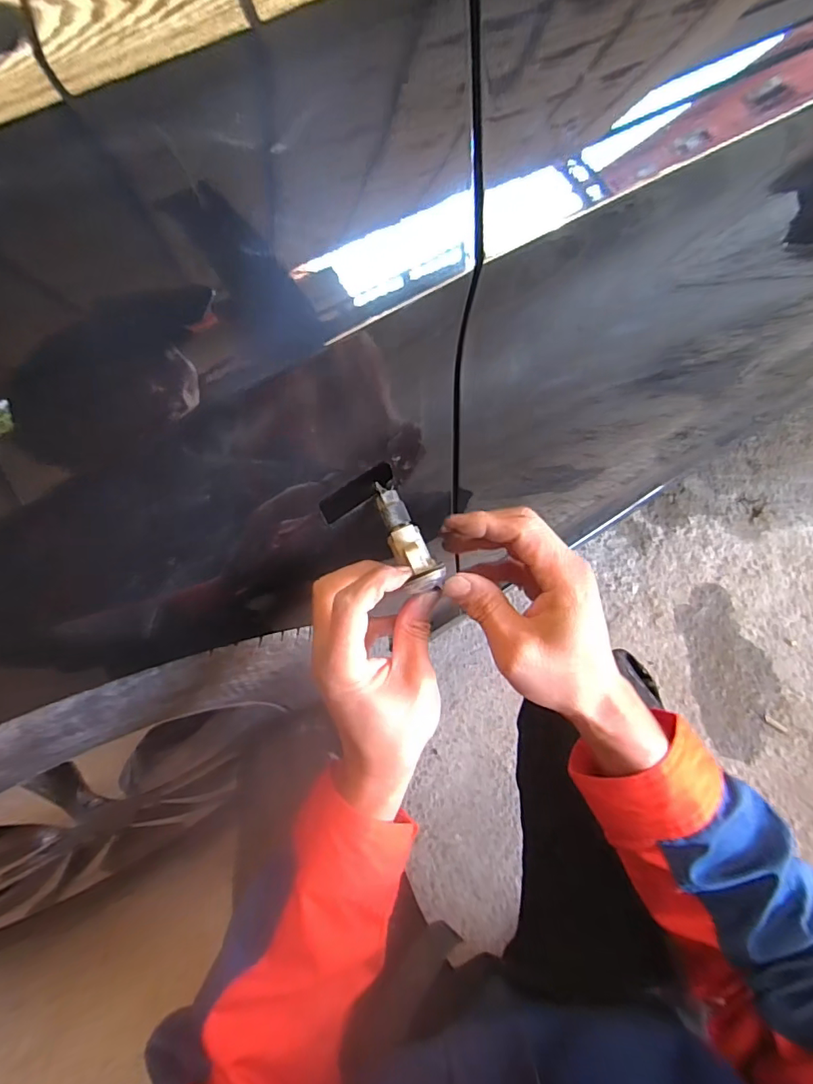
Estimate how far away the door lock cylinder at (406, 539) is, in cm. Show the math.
Endpoints: (379, 484), (421, 593)
True size ≈ 7.8 cm
Apparent size = sqrt((421 - 379)^2 + (593 - 484)^2) = 117 px
Focal length ≈ 500 px
Distance from the camera = focal length * true size / apparent size = 500 * 7.8 / 117 = 33.3 cm
